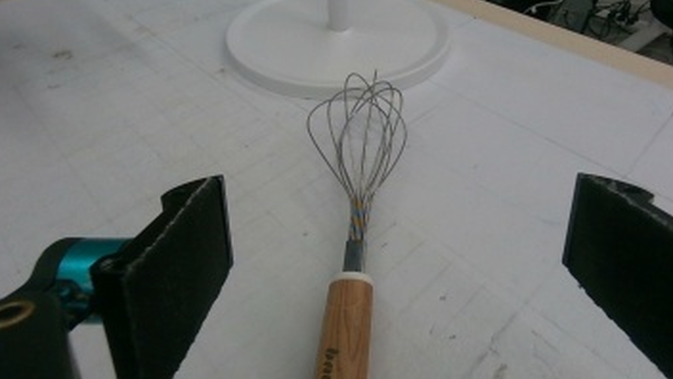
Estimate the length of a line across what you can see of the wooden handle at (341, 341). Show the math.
Physical size: about 2.0 cm
Edges: (319, 340), (367, 344)
Apparent size = sqrt((367 - 319)^2 + (344 - 340)^2) = 48 px
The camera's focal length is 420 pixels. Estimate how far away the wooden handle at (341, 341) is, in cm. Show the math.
Depth = focal length * physical size / apparent size = 420 * 2.0 / 48 = 17.5 cm
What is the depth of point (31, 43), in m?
0.398
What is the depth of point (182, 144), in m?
0.291
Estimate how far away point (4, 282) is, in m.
0.214
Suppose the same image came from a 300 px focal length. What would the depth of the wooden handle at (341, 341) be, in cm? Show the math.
Depth = focal length * physical size / apparent size = 300 * 2.0 / 48 = 12.5 cm
